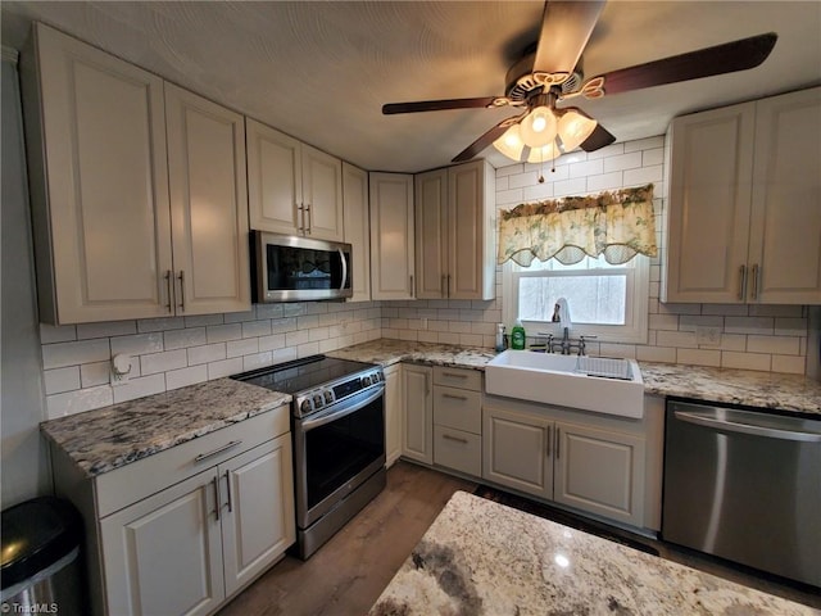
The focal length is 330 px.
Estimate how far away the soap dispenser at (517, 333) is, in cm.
258.8
